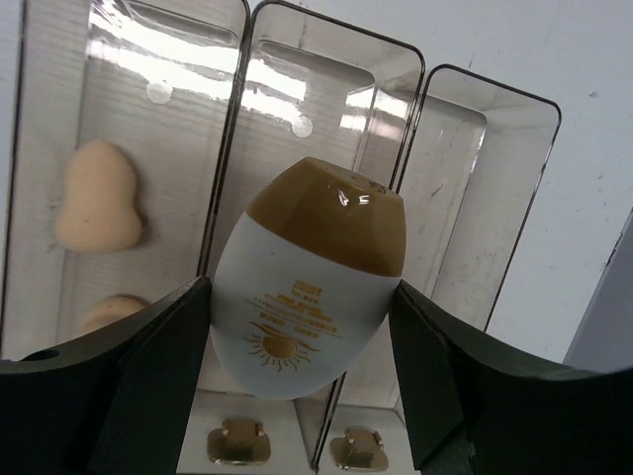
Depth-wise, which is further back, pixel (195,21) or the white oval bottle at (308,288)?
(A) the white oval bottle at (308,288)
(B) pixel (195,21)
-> B
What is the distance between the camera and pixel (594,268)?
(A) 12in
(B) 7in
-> A
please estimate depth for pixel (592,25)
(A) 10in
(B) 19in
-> A
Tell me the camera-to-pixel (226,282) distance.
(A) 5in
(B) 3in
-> A
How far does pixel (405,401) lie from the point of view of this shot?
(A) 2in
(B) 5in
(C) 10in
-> B
